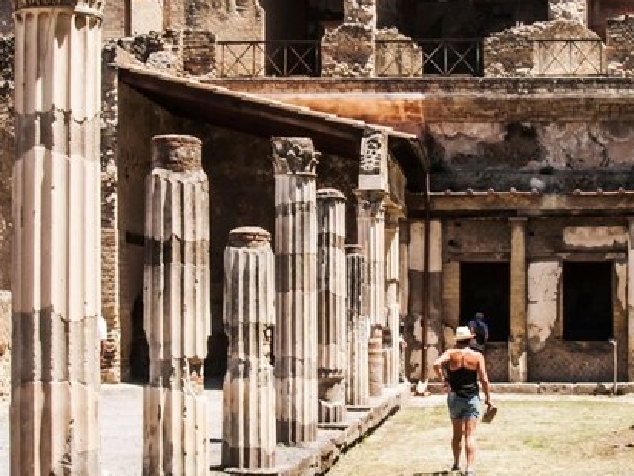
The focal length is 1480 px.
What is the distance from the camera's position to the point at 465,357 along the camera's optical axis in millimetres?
11732

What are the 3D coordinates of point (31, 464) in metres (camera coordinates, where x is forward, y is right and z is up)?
(6.21, -1.19, -0.94)

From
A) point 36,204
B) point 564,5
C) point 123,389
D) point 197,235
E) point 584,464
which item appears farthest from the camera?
point 564,5

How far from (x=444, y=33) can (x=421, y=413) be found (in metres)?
13.4

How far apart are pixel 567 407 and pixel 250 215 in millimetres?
6126

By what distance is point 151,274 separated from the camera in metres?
8.28

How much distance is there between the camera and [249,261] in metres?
10.3

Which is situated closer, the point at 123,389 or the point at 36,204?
the point at 36,204

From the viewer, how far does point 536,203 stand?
22.0 meters

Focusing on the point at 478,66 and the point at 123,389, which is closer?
the point at 123,389

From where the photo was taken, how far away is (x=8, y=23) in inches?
1077

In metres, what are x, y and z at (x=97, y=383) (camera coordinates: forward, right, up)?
(6.48, -0.95, -0.63)

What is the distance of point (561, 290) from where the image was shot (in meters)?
22.2

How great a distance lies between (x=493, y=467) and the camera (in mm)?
12362

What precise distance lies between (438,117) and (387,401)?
6.50 metres

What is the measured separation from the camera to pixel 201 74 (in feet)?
76.3

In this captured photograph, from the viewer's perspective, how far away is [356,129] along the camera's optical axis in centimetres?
1805

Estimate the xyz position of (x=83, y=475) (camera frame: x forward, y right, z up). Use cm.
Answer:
(626, -98, -100)

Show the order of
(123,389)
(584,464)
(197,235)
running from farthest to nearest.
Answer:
(123,389) > (584,464) > (197,235)

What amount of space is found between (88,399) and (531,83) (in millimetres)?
16894

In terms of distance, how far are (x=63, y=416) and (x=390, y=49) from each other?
59.4ft

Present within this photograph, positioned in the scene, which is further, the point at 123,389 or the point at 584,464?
the point at 123,389

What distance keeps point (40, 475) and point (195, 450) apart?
1916 millimetres
